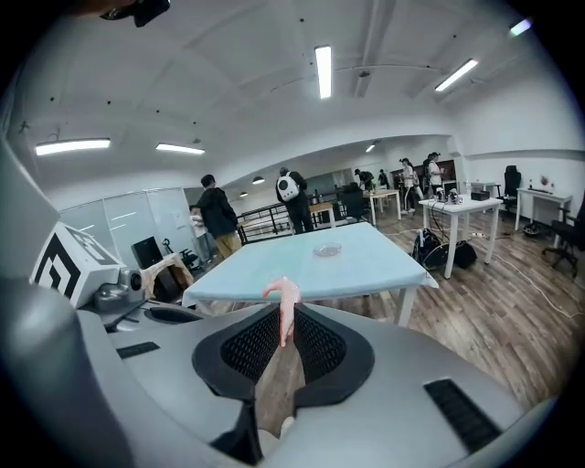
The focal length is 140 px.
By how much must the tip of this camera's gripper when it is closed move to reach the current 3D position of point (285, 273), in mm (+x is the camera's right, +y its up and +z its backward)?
(-23, -138, -545)

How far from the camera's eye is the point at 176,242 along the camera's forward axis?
2810mm

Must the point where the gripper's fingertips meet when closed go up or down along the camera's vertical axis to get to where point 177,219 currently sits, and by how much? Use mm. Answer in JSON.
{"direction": "up", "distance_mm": 422}

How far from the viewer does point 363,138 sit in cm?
288.3

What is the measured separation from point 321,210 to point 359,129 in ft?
8.242

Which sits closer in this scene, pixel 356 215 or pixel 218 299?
pixel 218 299

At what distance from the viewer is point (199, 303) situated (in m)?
0.689

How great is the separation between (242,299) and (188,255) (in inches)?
123.92

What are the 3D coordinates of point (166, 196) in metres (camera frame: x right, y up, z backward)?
(-3.121, 0.955, -2.682)

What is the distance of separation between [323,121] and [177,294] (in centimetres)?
504.4

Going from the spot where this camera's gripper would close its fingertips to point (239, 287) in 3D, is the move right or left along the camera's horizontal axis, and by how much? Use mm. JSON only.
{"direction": "left", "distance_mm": 252}

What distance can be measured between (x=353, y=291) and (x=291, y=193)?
2.024m

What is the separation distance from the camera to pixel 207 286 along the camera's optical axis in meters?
0.698

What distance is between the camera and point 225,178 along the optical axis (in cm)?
385.2

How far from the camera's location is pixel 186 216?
3204mm

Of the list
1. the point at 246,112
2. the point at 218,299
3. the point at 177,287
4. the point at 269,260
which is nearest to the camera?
the point at 218,299

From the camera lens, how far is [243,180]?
13.764ft

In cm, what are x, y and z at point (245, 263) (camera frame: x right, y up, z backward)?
(-31.7, -20.2, -90.6)

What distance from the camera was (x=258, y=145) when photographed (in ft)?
10.925

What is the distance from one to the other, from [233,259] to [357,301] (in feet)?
4.006

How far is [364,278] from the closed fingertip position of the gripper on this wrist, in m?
0.459

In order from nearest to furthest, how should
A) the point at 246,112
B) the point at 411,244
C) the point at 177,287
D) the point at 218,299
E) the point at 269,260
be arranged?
the point at 218,299
the point at 269,260
the point at 411,244
the point at 177,287
the point at 246,112

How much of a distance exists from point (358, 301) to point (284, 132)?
3.908m

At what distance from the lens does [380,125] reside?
8.721ft

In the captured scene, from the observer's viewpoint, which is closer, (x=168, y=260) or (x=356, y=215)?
(x=168, y=260)

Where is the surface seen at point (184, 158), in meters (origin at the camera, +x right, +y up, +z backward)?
(-3.107, 2.188, -3.088)

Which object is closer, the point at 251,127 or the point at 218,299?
the point at 218,299
